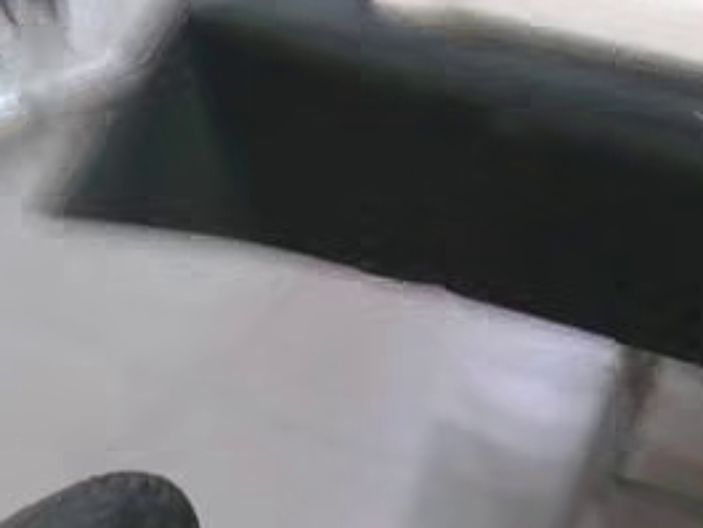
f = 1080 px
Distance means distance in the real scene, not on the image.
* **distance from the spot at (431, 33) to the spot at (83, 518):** 0.511 metres.
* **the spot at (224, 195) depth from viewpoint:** 0.606 metres.
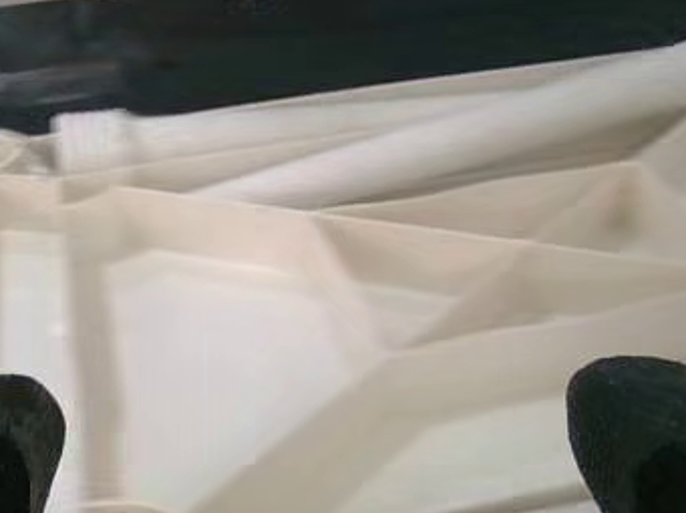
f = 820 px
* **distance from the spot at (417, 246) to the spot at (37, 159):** 0.204 metres.
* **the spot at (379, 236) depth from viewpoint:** 0.353 metres.
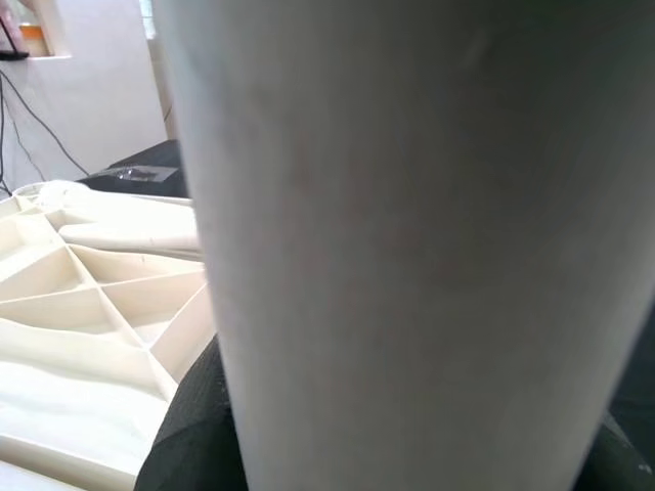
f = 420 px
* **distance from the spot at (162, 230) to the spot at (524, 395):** 0.355 metres.
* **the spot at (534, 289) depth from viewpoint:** 0.048 metres.
